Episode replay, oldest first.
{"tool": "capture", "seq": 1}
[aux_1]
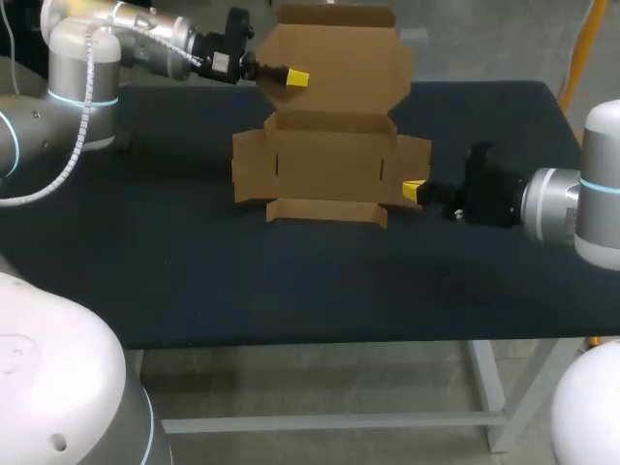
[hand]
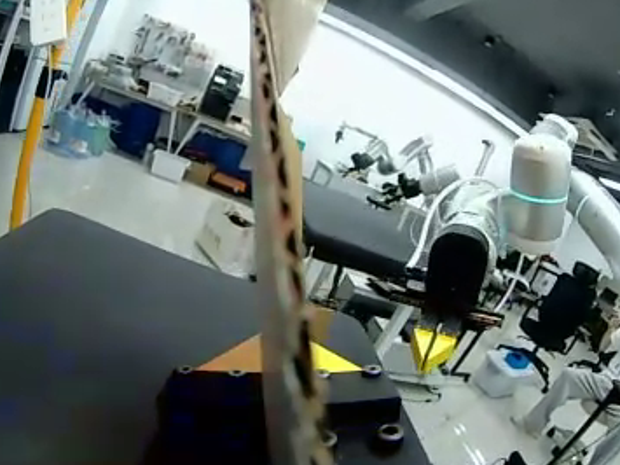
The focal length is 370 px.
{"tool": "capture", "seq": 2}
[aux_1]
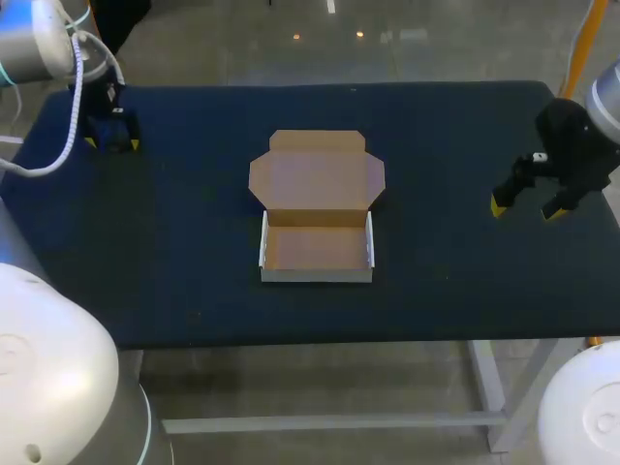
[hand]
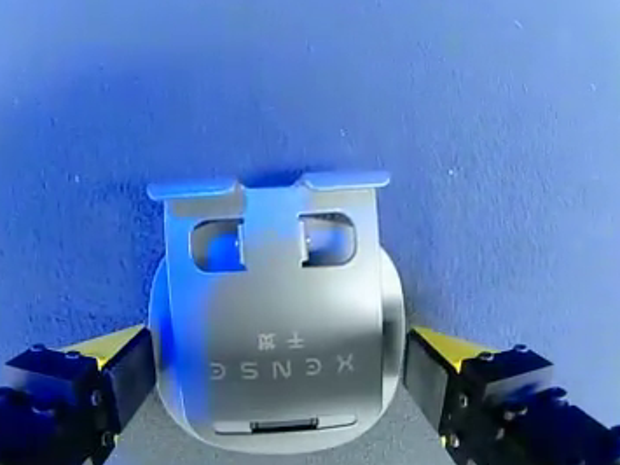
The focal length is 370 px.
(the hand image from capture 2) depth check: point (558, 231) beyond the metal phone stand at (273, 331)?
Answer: yes
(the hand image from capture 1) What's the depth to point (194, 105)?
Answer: I'd say 4.01 meters.
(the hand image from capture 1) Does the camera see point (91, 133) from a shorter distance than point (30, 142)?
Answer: no
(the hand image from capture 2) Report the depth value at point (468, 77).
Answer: About 0.12 meters from the camera.
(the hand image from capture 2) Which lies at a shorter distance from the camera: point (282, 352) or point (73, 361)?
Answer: Point (73, 361) sits closer.
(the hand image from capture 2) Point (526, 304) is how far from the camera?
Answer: 0.13 meters from the camera.
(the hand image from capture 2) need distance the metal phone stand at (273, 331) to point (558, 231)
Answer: Close to 0.12 meters.
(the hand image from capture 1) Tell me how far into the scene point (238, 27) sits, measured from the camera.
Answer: Roughly 4.03 meters from the viewpoint.
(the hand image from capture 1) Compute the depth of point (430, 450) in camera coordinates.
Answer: Looks like 1.51 meters.
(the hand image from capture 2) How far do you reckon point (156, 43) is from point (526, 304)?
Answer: Close to 0.17 meters.
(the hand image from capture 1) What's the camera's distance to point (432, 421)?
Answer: That's 1.74 meters.
